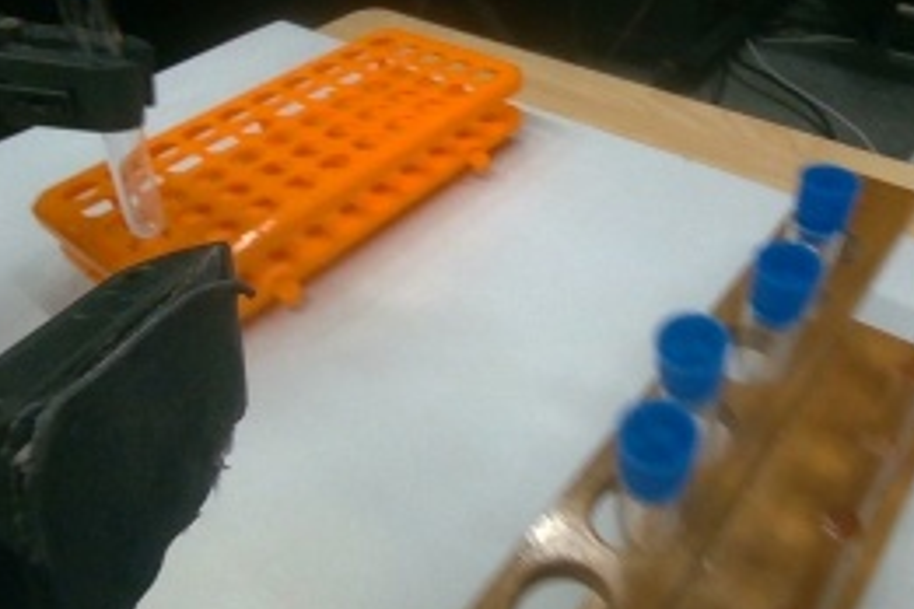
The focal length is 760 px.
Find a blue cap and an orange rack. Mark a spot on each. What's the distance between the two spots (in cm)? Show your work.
Blue cap: at (660, 425), depth ≈ 15.2 cm
Orange rack: at (302, 166), depth ≈ 37.7 cm
Offset across the image ≈ 15.5 cm
Depth offset = 37.7 − 15.2 = 22.5 cm
Distance = √(offset across the image² + depth offset²) = √(15.5² + 22.5²) = 27.3 cm
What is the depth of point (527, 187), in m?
0.434
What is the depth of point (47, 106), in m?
0.238
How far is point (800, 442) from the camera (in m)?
0.272
